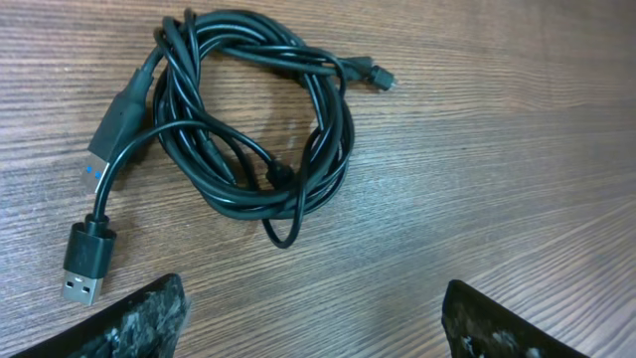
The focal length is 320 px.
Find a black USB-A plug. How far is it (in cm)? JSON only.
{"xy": [120, 125], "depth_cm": 11.8}
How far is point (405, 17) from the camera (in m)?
0.216
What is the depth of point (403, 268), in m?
0.202
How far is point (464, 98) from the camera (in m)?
0.241
